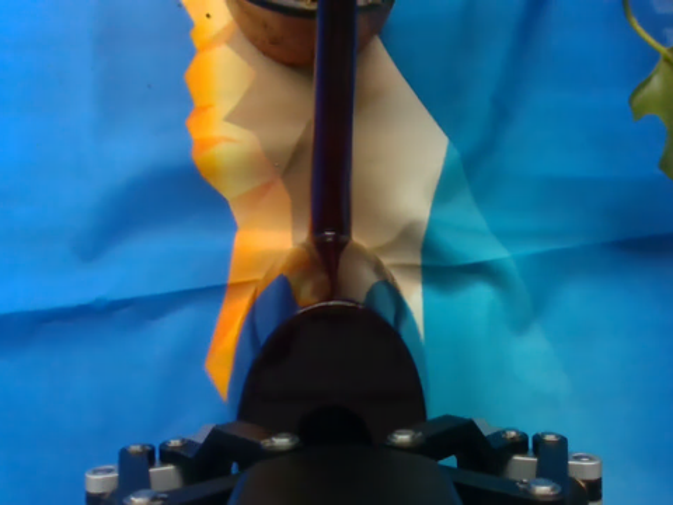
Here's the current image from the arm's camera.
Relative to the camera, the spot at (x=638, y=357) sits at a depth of 38.8 centimeters.
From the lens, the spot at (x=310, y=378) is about 22.9 centimeters away.
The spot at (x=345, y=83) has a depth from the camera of 27.3 centimeters.
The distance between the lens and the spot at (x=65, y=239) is 38.4 centimeters.
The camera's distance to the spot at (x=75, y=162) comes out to 38.8 centimeters.
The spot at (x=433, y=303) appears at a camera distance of 38.8 centimeters.
